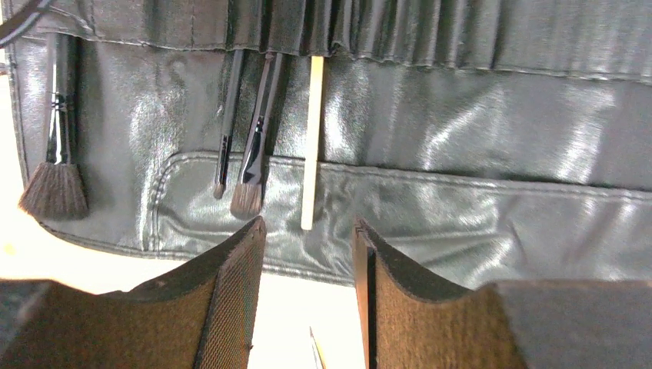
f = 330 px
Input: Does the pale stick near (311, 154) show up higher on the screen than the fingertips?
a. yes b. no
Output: a. yes
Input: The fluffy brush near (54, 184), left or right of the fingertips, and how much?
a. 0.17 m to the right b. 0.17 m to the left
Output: b. 0.17 m to the left
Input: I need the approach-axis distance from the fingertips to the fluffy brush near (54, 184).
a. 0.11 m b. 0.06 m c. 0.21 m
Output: b. 0.06 m
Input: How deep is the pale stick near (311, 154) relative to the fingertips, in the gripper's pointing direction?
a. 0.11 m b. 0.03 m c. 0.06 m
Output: c. 0.06 m
